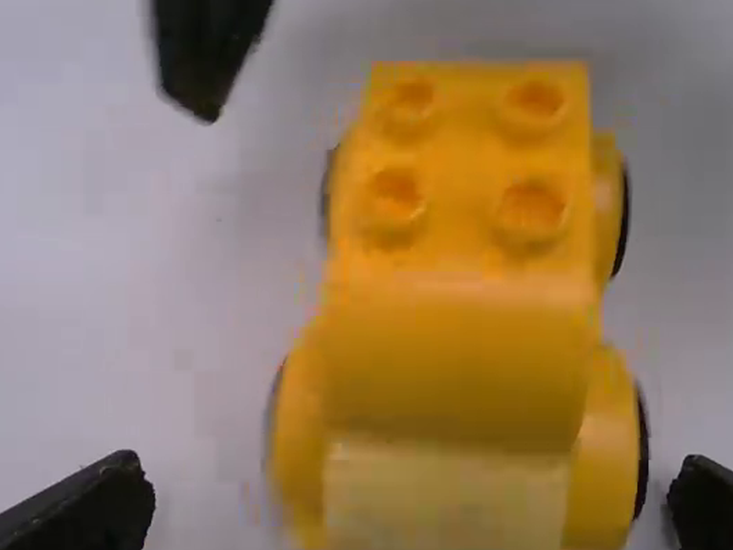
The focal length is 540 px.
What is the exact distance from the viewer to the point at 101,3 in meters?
0.20

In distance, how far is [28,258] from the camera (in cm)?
14.9

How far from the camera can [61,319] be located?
0.452 ft

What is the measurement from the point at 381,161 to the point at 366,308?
21mm

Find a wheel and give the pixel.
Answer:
(642, 456)

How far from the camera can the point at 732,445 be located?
10.2cm

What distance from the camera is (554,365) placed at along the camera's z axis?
0.06 metres

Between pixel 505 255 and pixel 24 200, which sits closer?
pixel 505 255

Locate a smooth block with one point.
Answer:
[456,366]

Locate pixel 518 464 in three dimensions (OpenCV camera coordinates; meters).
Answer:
(0.021, 0.026, 0.071)

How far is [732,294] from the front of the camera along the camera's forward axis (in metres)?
0.12

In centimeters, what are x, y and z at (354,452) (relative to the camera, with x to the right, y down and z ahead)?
(-0.2, 2.5, 7.5)

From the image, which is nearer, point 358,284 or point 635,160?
point 358,284

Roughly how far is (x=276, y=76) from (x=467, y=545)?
0.14 metres

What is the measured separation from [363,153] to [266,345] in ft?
0.21

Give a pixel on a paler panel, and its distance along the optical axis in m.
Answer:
(442,511), 0.073 m

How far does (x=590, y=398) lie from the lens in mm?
80

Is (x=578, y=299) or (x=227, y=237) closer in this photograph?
(x=578, y=299)

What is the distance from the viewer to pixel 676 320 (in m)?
0.12
